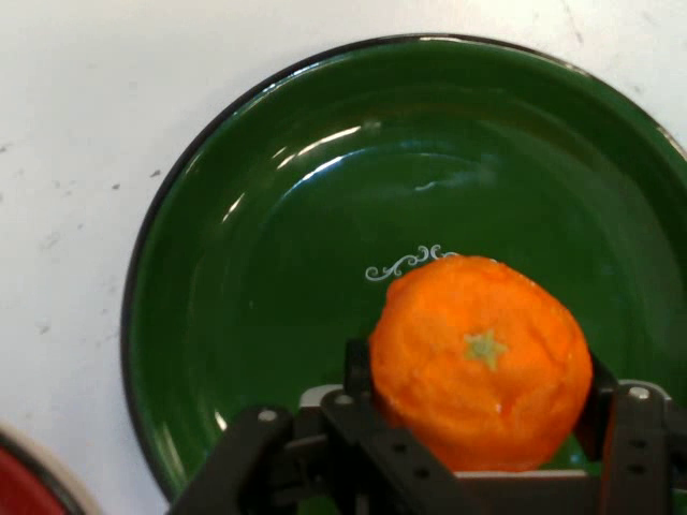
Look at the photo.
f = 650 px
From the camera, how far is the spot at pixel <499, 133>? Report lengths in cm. 28
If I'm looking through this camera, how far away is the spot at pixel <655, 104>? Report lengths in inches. 11
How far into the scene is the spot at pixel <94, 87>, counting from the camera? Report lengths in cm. 30
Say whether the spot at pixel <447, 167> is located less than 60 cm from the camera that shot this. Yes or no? Yes
